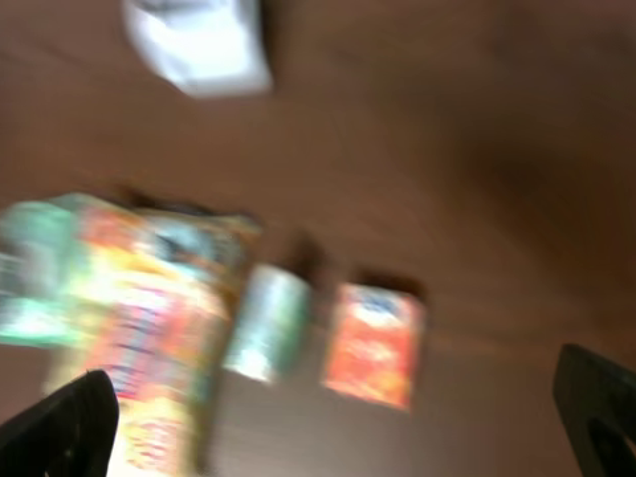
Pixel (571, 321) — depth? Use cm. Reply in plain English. Seen from the camera, pixel (571, 321) lies at a depth of 30.2 centimeters.
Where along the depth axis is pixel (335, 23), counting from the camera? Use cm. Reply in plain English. From where the picture was taken, pixel (335, 23) is about 37.8 centimeters away.
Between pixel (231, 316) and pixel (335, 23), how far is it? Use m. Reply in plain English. The estimated distance from pixel (231, 316) to pixel (335, 23) is 0.268 meters.
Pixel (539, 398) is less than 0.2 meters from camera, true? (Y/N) N
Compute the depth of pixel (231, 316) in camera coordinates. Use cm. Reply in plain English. The distance from the camera to pixel (231, 316) is 33.7 centimeters.
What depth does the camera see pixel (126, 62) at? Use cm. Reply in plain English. Pixel (126, 62) sits 40.9 centimeters from the camera.
